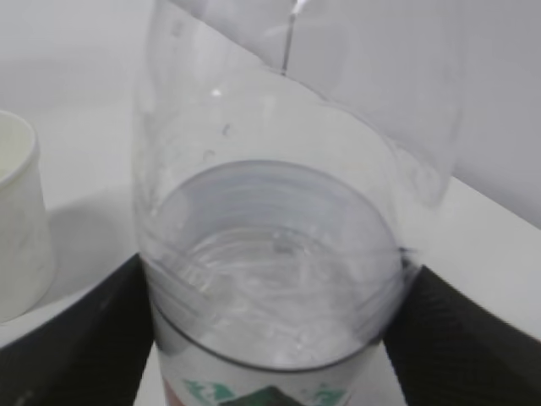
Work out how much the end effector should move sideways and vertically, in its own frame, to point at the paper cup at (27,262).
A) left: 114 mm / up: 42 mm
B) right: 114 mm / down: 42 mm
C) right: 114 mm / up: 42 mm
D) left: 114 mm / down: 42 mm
D
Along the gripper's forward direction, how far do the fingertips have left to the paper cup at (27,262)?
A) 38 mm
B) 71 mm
B
